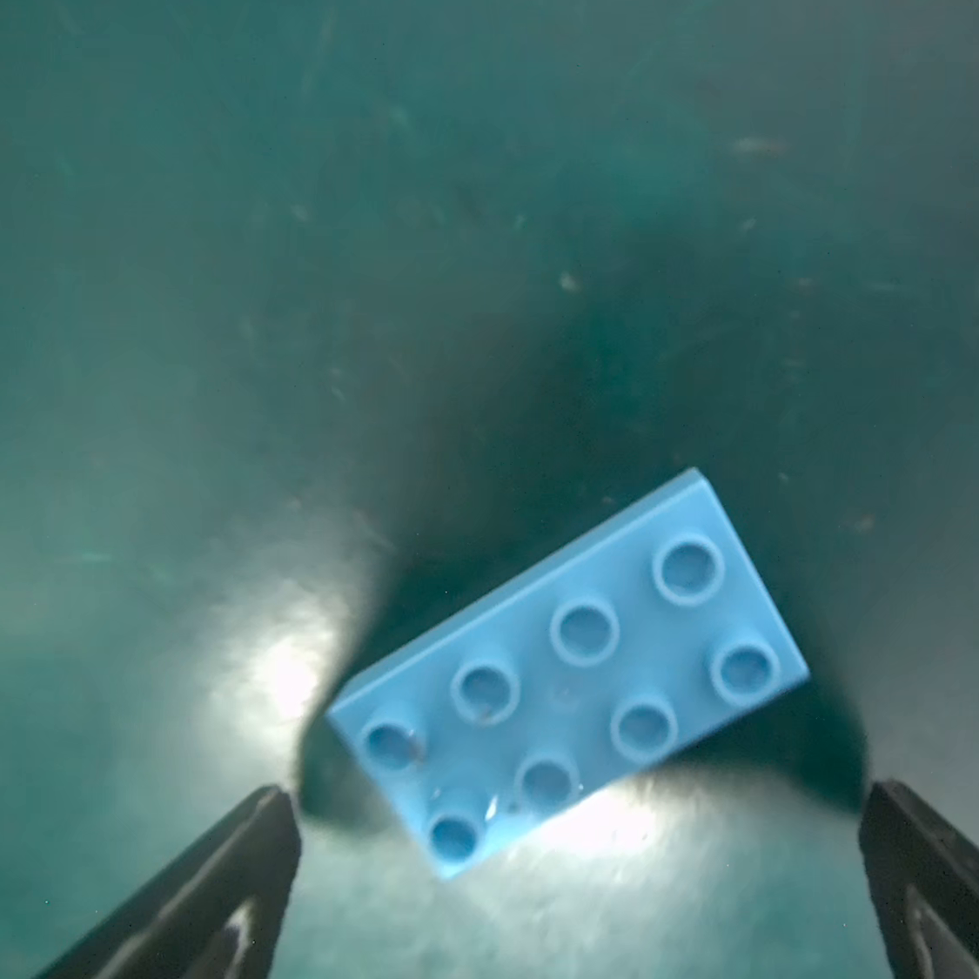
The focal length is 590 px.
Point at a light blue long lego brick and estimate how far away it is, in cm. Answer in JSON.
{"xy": [627, 647], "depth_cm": 8.4}
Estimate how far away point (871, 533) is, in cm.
8.8
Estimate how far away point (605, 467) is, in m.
0.09
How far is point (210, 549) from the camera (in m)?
0.09
